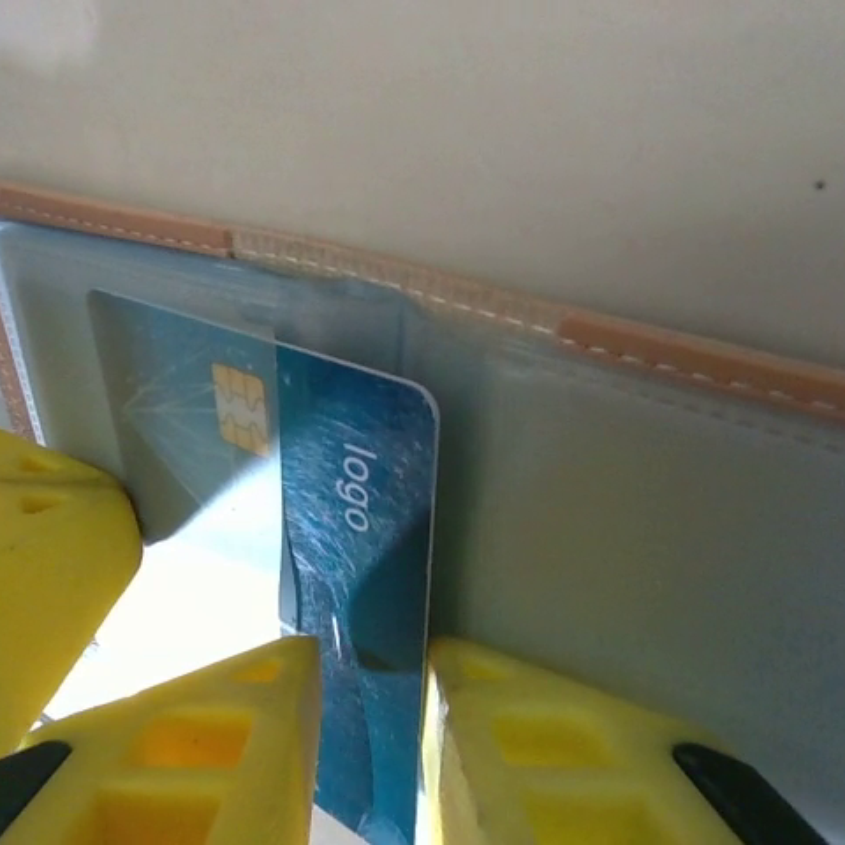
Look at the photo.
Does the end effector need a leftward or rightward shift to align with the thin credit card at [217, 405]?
Going by the photo, left.
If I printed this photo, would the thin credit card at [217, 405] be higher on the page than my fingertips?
Yes.
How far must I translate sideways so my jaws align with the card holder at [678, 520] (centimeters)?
About 3.1 cm right.
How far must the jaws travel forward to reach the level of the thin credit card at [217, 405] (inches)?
Something like 0.5 in.
